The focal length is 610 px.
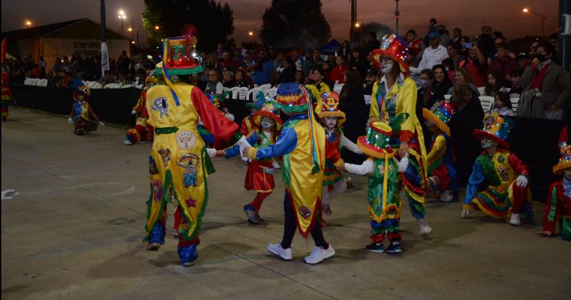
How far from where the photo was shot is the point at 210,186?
9.27 m

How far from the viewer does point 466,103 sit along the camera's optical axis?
350 inches

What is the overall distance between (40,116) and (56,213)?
14.0 m

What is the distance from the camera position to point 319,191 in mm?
5488

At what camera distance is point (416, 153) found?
627 centimetres

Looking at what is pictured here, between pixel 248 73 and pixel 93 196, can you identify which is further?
pixel 248 73

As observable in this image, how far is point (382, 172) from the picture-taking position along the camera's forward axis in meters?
5.83

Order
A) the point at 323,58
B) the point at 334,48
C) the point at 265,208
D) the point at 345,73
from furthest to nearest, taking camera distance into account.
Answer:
the point at 334,48 > the point at 323,58 > the point at 345,73 > the point at 265,208

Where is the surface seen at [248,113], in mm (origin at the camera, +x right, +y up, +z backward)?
(-773, 743, -12625)

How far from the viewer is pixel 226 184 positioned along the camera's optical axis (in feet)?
30.8

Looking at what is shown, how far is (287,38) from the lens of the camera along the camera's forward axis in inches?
2648

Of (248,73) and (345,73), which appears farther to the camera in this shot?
(248,73)

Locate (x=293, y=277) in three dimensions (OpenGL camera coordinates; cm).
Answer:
(7, -109, -525)

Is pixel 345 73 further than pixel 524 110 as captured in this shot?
Yes

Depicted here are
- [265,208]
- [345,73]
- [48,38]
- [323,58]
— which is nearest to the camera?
[265,208]

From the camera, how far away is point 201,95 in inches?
215

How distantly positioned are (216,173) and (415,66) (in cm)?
546

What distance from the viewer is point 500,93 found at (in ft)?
28.6

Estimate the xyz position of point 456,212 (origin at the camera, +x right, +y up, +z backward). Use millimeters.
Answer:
(2158, -788, -7730)

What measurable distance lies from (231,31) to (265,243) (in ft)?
189

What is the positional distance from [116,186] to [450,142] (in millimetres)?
4868

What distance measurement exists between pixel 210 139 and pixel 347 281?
1851 millimetres

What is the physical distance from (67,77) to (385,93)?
1560cm
